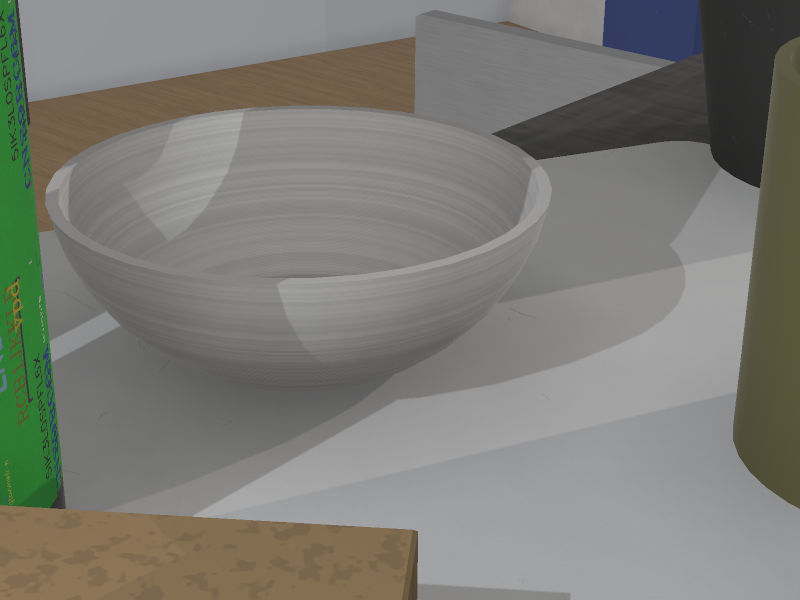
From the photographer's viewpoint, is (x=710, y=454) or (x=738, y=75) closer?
(x=710, y=454)

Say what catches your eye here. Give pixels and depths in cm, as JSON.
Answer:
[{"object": "bowl", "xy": [299, 225], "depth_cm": 41.4}]

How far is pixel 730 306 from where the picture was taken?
0.402 m

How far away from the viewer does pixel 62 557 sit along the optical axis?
23.8cm

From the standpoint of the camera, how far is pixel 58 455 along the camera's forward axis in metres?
0.288

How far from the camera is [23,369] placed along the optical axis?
0.873 ft

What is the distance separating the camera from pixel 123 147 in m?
0.391

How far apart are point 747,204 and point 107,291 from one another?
223 millimetres

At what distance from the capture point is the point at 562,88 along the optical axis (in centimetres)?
195.0

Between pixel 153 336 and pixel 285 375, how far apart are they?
0.030 meters

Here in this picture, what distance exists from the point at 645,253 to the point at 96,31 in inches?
127.91

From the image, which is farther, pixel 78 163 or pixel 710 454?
pixel 78 163

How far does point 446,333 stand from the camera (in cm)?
33.8

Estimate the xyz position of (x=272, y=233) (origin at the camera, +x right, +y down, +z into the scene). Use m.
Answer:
(-0.035, -0.018, 0.412)

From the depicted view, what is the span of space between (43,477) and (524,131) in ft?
0.975

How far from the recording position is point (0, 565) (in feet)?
0.774

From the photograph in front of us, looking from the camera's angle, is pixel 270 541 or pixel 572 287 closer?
pixel 270 541

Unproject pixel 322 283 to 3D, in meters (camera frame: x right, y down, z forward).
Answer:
(-0.016, -0.003, 0.309)
